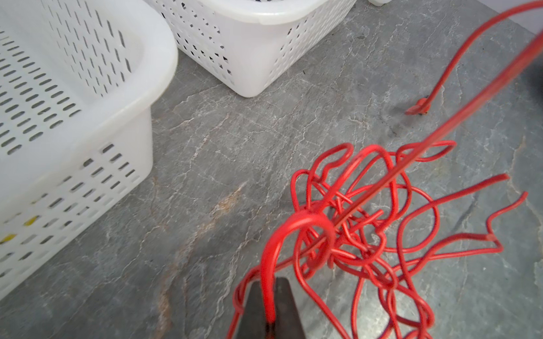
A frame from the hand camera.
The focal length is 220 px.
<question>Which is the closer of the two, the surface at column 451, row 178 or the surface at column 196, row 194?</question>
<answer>It's the surface at column 196, row 194.</answer>
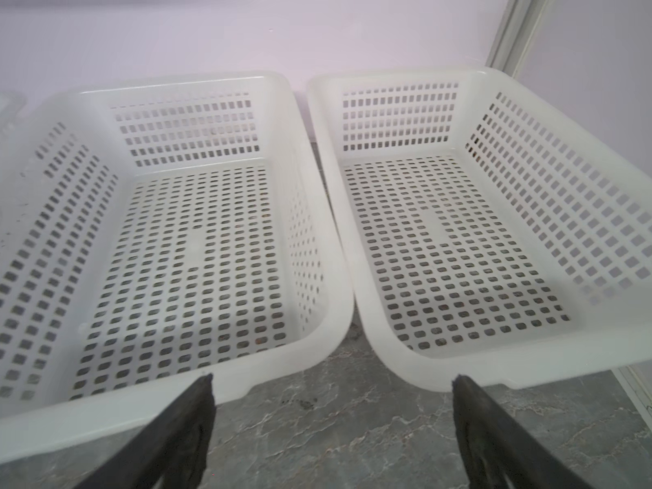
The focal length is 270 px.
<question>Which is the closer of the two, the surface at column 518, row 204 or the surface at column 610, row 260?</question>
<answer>It's the surface at column 610, row 260.</answer>
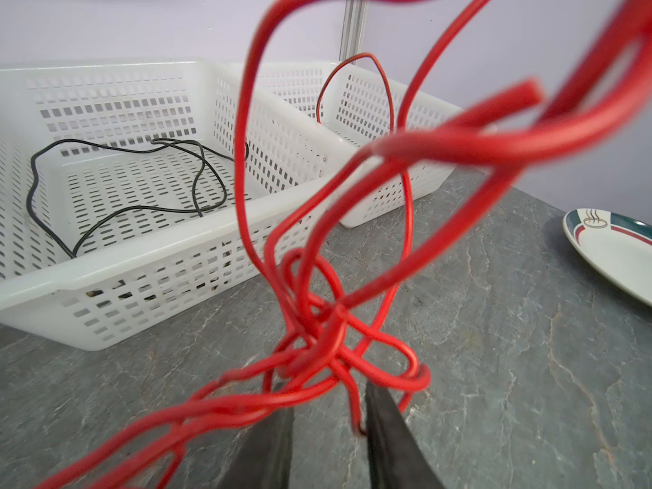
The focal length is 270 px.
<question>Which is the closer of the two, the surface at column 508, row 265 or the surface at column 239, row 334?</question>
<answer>It's the surface at column 239, row 334.</answer>
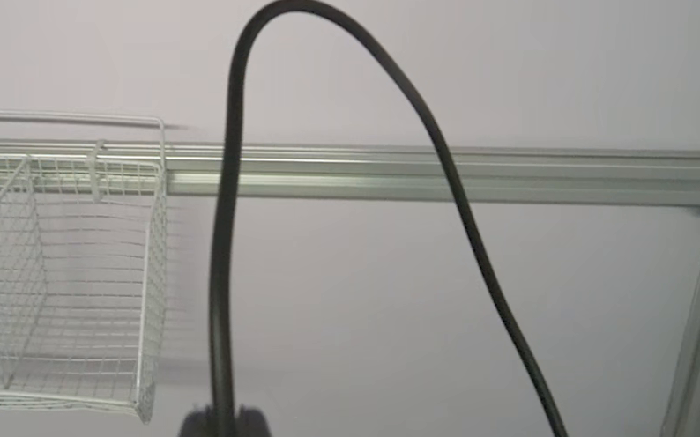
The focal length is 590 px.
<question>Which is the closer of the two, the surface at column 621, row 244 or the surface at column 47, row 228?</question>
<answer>It's the surface at column 47, row 228.</answer>
